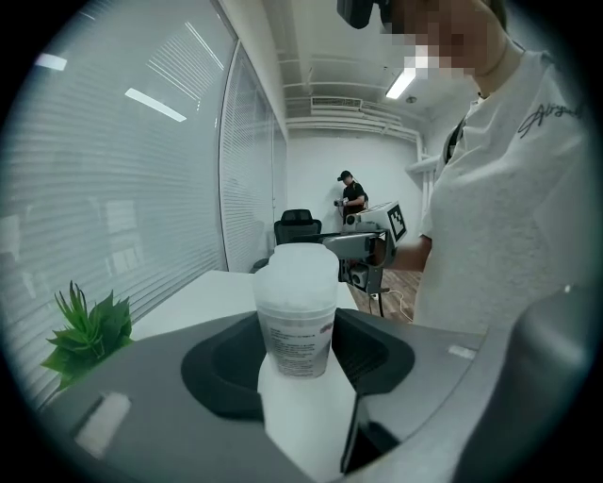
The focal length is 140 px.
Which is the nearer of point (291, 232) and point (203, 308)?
point (203, 308)

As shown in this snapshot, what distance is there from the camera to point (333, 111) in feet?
6.235

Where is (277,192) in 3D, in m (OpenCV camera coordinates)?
(-0.309, -0.655, 1.856)

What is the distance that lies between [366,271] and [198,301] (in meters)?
0.470

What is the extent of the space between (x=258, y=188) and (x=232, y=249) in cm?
65.4

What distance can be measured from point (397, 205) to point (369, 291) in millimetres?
152

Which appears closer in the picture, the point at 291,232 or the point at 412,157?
the point at 291,232

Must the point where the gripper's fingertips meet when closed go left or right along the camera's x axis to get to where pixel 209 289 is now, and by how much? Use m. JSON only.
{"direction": "left", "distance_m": 0.327}

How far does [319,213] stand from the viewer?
281.3cm

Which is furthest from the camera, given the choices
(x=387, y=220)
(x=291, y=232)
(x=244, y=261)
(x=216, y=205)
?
(x=291, y=232)

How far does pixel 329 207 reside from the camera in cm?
278.3

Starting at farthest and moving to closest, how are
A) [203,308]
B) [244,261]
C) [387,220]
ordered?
[244,261]
[203,308]
[387,220]

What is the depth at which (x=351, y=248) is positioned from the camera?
0.174 metres

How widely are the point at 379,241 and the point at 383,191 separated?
3161 mm

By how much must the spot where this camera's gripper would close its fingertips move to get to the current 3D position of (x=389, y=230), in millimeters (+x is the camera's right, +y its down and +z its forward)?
(127, -70, 85)

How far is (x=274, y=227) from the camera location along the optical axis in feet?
4.832

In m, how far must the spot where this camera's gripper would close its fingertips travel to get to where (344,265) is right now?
0.162

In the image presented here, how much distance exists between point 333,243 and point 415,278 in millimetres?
2730

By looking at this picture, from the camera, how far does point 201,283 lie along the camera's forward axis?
46.9 centimetres

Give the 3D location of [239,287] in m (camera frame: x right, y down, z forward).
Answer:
(-0.215, 0.163, 0.471)

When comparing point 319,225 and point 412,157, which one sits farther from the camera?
point 412,157

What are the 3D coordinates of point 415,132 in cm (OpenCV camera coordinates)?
(231.3, -218.0, 195.4)

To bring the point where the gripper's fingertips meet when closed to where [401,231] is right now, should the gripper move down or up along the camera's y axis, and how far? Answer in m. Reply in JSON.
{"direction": "up", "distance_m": 0.070}

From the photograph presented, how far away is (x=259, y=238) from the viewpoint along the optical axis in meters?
1.259

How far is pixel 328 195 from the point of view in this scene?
273.8 centimetres

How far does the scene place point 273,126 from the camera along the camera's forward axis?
1.488 m

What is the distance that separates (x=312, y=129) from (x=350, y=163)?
1063mm
